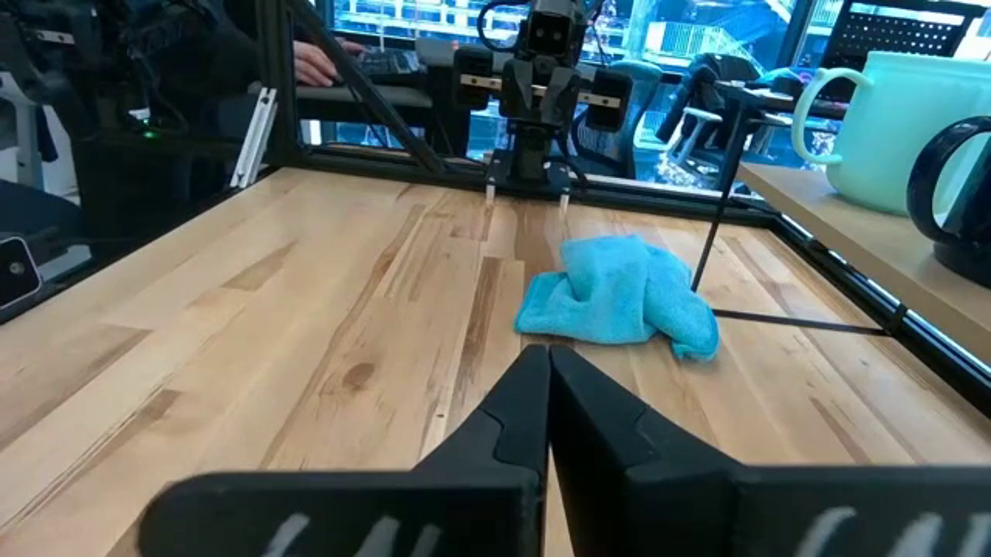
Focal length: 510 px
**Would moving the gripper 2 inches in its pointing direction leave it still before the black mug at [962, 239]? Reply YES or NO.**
YES

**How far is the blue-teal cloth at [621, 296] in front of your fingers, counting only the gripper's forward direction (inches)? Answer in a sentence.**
The forward distance from the fingertips along the approach axis to the blue-teal cloth at [621, 296] is 11.6 inches.

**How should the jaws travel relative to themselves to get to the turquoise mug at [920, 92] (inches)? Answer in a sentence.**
In gripper coordinates, the offset from the fingertips to the turquoise mug at [920, 92] is 9.0 inches right, 2.2 inches up and 8.4 inches forward.

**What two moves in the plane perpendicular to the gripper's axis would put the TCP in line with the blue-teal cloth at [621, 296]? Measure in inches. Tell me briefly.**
The gripper should go 3.3 inches right and 4.1 inches down.

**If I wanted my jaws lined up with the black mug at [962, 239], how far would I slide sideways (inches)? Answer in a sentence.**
The sideways correction needed to align the end effector with the black mug at [962, 239] is 7.9 inches right.

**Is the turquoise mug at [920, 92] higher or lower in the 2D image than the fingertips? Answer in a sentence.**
The turquoise mug at [920, 92] is higher in the 2D image.

